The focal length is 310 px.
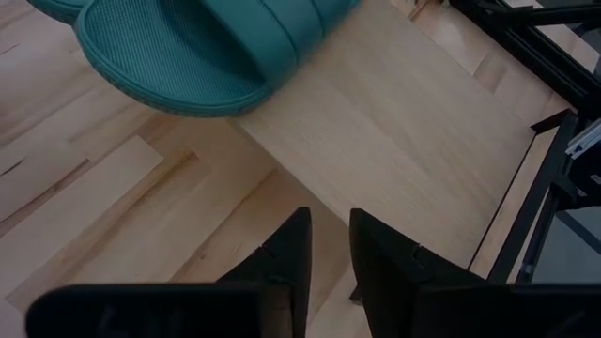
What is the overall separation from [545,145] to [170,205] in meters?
0.35

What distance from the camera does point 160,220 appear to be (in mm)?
310

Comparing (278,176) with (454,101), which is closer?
(454,101)

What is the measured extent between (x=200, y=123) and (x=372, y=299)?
31.8 cm

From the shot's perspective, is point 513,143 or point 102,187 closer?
point 513,143

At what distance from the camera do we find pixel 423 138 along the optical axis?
0.793 ft

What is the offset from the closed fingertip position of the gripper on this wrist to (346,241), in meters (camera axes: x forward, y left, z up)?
(0.247, -0.041, -0.062)

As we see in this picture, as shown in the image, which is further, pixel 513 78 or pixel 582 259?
pixel 582 259

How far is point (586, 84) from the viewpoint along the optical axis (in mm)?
549

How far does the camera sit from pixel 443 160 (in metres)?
0.24

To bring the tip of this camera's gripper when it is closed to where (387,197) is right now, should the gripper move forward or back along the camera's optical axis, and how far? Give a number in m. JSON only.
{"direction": "forward", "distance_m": 0.107}

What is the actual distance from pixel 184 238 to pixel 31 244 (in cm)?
13.2

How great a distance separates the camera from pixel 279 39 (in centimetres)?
18.3

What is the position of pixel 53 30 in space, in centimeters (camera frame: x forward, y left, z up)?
(34.1, 28.3, 16.1)

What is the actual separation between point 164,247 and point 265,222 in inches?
4.12

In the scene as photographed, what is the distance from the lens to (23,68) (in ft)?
1.05

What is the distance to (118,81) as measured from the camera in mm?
165

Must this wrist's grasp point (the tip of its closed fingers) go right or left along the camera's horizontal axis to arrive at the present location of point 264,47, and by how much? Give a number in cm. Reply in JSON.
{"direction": "left", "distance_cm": 3.3}

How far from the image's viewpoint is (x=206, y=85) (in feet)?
0.59

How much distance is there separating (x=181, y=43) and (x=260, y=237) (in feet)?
0.69

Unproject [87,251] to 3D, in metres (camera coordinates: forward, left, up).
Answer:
(0.285, 0.203, -0.075)

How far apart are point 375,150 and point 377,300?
0.529 feet

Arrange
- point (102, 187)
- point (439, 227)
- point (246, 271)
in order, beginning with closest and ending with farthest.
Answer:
point (246, 271) < point (439, 227) < point (102, 187)

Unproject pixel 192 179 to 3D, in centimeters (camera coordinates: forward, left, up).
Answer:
(33.1, 12.1, -0.8)

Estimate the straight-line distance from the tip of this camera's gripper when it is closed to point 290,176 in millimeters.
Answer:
104

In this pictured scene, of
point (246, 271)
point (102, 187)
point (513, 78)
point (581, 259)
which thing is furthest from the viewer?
point (581, 259)

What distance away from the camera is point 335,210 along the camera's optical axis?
20.6 centimetres
